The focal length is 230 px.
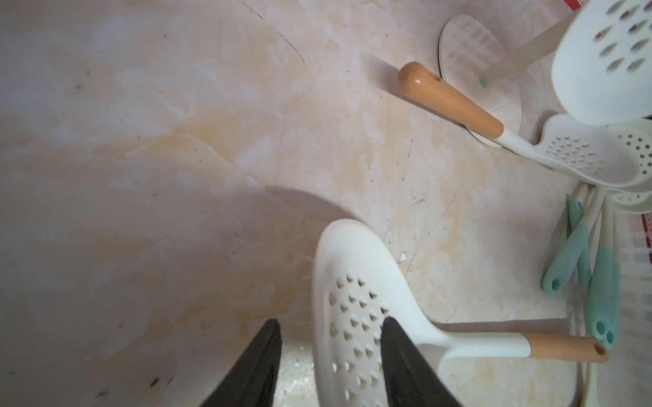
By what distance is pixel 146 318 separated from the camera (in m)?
0.10

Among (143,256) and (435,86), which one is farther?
(435,86)

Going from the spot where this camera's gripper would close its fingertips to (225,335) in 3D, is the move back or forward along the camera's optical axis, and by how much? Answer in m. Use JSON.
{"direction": "forward", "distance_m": 0.019}

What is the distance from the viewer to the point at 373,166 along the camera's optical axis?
0.17 meters

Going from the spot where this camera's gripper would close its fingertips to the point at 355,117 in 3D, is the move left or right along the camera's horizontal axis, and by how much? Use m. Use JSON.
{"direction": "right", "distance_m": 0.019}

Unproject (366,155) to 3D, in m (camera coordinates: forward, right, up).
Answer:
(0.169, 0.028, 0.032)

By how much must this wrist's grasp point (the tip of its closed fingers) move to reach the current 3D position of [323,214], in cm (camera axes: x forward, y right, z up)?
(5.2, -0.4, 4.2)

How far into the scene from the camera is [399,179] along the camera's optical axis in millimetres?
181

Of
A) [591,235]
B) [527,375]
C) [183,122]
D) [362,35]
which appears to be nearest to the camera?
[183,122]

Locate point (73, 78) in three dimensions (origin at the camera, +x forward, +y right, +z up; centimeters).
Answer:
(10.2, -11.5, 5.2)

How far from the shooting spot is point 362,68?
0.18 metres

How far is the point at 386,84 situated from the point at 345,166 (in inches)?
3.18

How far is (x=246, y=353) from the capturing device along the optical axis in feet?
0.24

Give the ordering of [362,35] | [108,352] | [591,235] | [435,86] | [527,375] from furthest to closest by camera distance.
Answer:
[591,235]
[527,375]
[362,35]
[435,86]
[108,352]

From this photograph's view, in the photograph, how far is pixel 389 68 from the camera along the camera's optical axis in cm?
19.2

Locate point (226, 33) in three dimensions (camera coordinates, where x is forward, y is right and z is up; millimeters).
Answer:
(136, -61, 94)

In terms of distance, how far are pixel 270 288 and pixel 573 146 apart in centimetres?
41.9

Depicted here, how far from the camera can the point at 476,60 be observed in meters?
0.25

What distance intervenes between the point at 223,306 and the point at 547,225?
0.36 metres

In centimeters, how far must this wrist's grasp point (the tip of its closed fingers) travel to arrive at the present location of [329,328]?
1.9

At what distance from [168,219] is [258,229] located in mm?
43

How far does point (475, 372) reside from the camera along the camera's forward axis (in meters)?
0.19

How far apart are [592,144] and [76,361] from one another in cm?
51.6

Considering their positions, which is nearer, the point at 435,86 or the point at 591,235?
the point at 435,86

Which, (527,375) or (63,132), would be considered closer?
(63,132)

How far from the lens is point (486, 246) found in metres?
0.22

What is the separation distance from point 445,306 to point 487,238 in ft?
0.27
